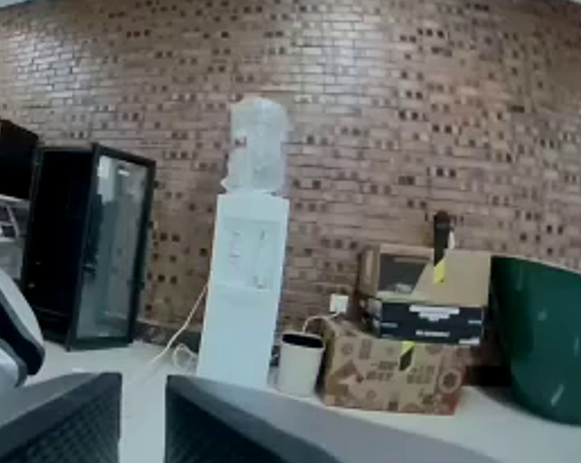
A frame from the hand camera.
Camera distance of the surface at (x=152, y=339)? No need to be exact. Reply in plain English.
Answer:
Estimated at 1.8 m.
Which is the closer of the two, the surface at (x=93, y=220) or the surface at (x=64, y=132)? Reply in plain English.
Answer:
The closer one is the surface at (x=93, y=220).
What's the camera's distance to the surface at (x=319, y=324)? No need to be exact. Reply in plain English.
Answer:
Looks like 1.9 m.
Length of the straight line joining the surface at (x=308, y=364) and the surface at (x=168, y=247)? No need to be exact. Reply in plain English.
Answer:
Somewhere around 1.0 m.
Depth estimate for the surface at (x=308, y=364), please. No need to be exact. Reply in plain English.
Answer:
The depth is 1.5 m.
Guess how far the surface at (x=73, y=143) is from the lens. No need to be exact. Reply in plain English.
Answer:
The camera is 1.8 m from the surface at (x=73, y=143).
What's the 3D distance the surface at (x=73, y=143) to the surface at (x=93, y=220)? No need to be exact. Reply in plain English.
Answer:
Roughly 0.7 m.
